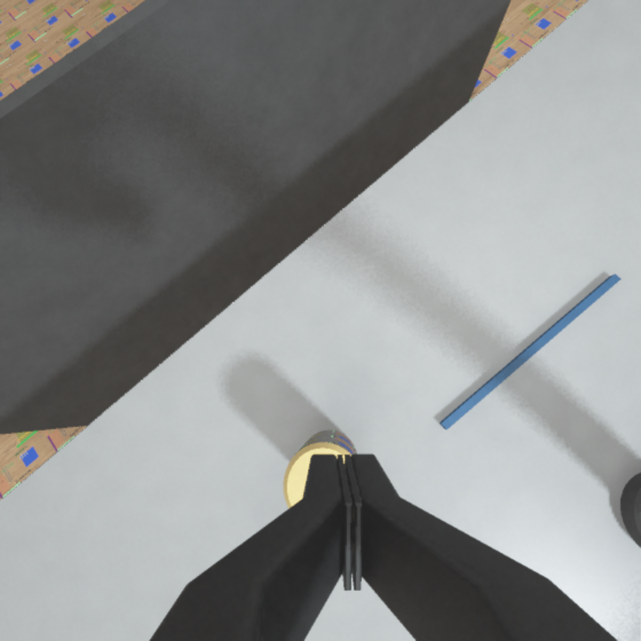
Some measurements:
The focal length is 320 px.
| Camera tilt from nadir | 15° |
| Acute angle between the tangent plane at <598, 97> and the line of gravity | 90° |
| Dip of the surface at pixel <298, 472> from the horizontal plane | 1° |
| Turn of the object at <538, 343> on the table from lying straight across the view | 38° |
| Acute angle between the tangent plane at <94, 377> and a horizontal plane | 90° |
